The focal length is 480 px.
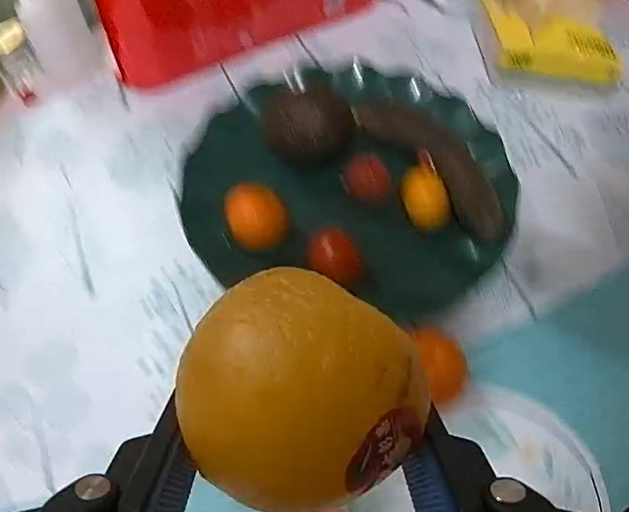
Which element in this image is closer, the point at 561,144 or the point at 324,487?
the point at 324,487

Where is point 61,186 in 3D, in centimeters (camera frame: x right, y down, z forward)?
(-21.6, -6.1, 37.2)

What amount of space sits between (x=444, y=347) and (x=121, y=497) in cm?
21.4

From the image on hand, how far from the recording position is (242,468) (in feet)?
0.267

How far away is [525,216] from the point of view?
342mm

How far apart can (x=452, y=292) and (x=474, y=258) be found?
3.4 cm

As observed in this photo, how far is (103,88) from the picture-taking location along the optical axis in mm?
436

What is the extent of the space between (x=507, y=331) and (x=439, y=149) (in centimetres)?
13.4

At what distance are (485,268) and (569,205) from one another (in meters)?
0.118

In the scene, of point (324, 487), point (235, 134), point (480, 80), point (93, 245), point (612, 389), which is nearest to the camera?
point (324, 487)

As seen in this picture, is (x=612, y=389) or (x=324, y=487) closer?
(x=324, y=487)

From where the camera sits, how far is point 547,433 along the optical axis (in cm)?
26.2

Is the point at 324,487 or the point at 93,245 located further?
the point at 93,245

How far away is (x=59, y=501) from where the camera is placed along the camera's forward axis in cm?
6.6

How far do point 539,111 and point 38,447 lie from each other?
1.602 ft

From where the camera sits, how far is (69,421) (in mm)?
271

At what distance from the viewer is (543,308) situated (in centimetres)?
30.4

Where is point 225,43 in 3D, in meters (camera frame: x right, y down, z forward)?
(-0.081, -0.199, 0.415)

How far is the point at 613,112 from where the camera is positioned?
0.404 metres

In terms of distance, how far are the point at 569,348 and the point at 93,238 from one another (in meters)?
0.353

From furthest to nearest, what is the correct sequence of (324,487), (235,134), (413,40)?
1. (413,40)
2. (235,134)
3. (324,487)

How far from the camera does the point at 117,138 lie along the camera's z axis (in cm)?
39.6

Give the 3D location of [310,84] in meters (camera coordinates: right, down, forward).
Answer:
(-0.002, -0.122, 0.329)
